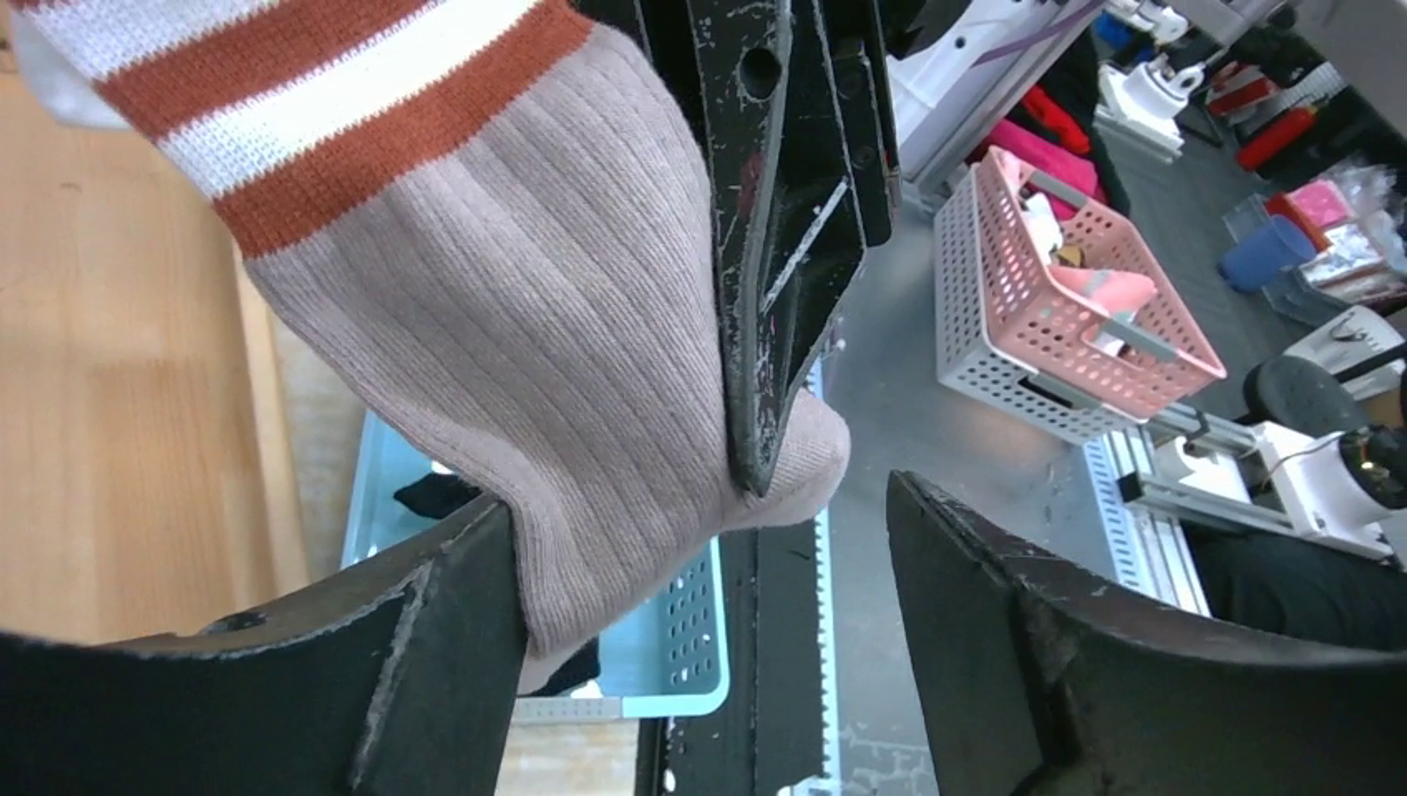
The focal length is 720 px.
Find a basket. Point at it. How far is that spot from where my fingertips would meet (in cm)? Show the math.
Where the fingertips would meet: at (715, 491), depth: about 14.9 cm
Basket: at (1022, 360), depth: about 68.3 cm
Forward = object depth - fingertip depth = 68.3 - 14.9 = 53.4 cm
Right of the fingertips: about 29.4 cm
Down from the fingertips: about -5.5 cm
Distance = sqrt(forward^2 + right^2 + down^2) = sqrt(53.4^2 + 29.4^2 + (-5.5)^2) = 61.2 cm
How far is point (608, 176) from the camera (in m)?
0.120
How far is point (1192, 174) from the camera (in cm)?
373.3
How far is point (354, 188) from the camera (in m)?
0.105
